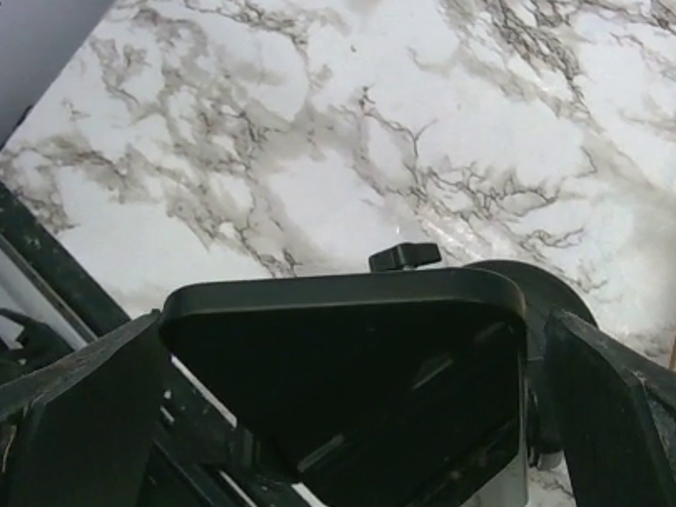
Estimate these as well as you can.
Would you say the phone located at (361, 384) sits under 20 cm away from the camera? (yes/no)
yes
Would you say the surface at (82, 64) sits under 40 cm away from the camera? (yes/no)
no
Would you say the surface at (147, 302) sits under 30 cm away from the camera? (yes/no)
no
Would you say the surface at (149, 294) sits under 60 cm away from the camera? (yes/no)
yes
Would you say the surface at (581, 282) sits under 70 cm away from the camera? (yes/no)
yes
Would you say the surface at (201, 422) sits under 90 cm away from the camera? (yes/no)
yes
